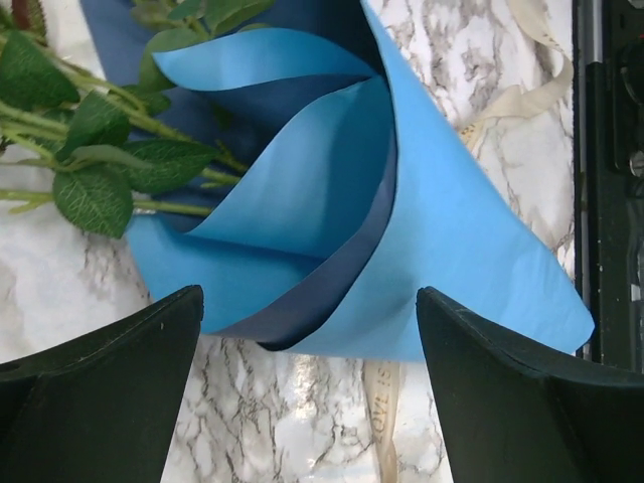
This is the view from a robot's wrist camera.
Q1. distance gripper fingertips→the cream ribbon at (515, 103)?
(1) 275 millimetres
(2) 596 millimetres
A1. (1) 275 millimetres

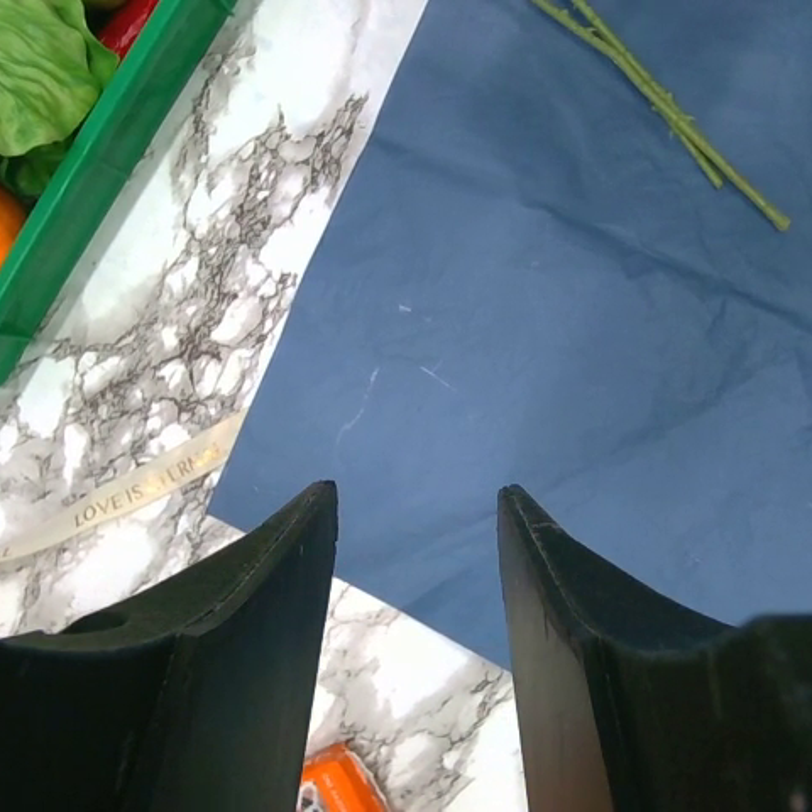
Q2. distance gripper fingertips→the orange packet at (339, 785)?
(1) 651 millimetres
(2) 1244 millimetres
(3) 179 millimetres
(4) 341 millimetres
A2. (4) 341 millimetres

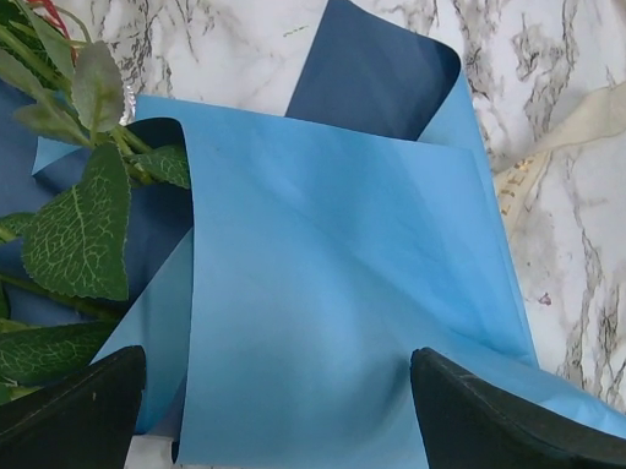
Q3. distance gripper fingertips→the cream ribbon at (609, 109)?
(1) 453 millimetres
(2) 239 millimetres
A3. (2) 239 millimetres

